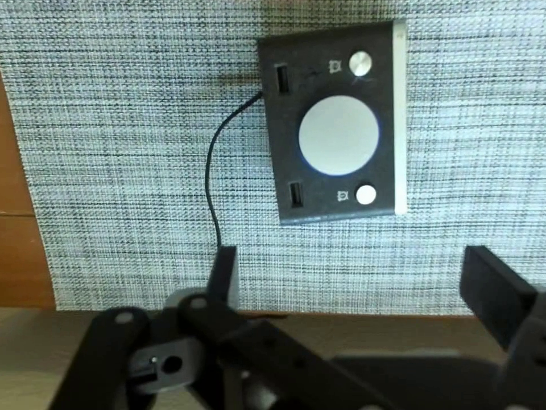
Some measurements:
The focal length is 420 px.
A grasp on the round button at [339, 126] requires a jaw opening of about 3.8 centimetres.
